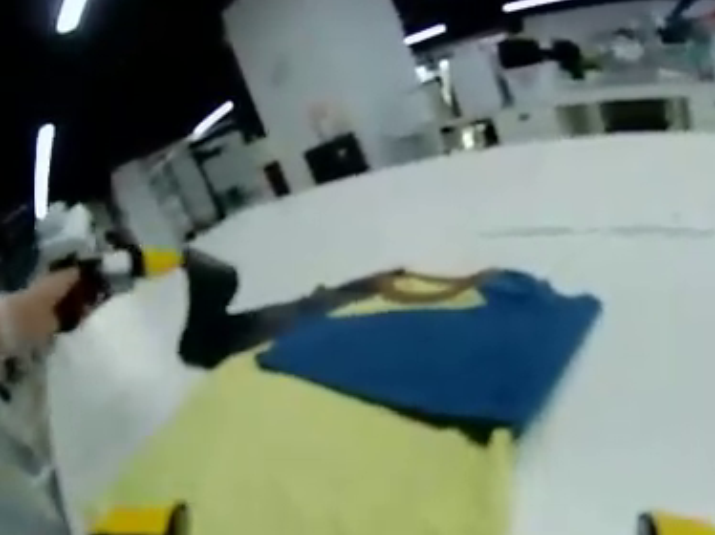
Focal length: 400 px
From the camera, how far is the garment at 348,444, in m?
0.251
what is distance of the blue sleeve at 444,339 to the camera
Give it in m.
0.312
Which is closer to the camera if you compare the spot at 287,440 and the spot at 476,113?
spot at 287,440
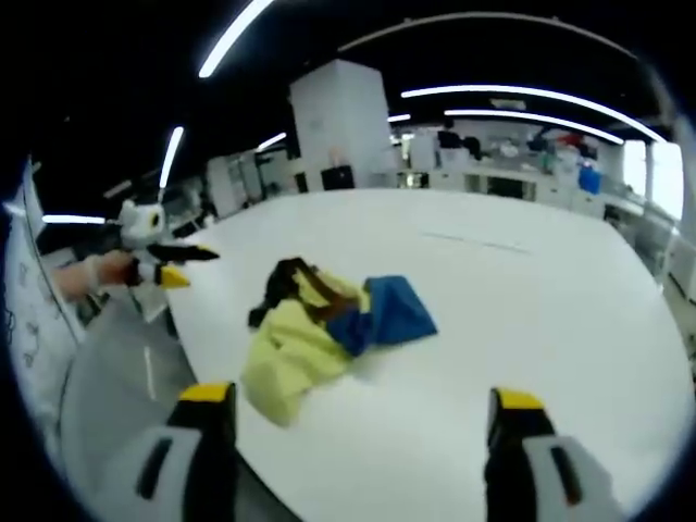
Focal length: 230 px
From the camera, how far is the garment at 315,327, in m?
0.283
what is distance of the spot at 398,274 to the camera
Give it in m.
0.409
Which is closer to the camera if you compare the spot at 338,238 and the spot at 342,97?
spot at 338,238
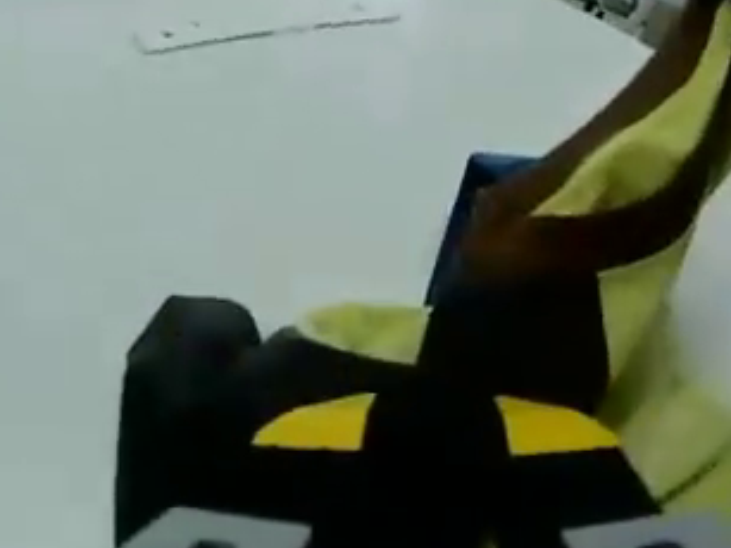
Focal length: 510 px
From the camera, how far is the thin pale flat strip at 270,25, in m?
0.451
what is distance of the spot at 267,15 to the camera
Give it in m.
0.470
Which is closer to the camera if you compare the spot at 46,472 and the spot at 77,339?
spot at 46,472
